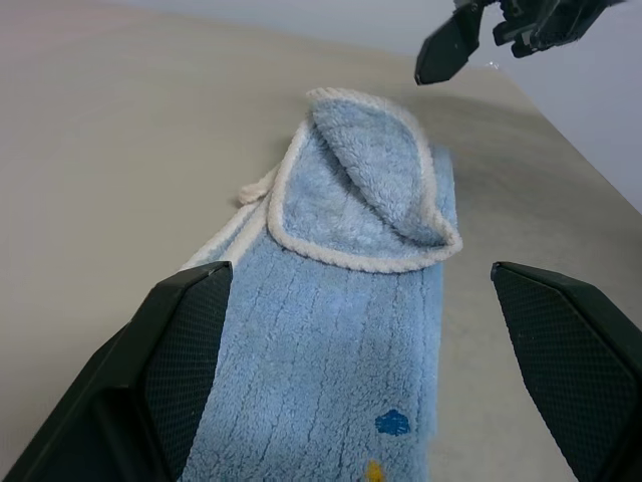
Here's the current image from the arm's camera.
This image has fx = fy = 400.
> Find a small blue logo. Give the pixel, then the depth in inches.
(390, 421), 6 inches
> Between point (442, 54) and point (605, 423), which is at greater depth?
point (442, 54)
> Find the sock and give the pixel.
I can't spot any sock.
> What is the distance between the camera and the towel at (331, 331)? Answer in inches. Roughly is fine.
7 inches
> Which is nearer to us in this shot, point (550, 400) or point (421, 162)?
point (550, 400)
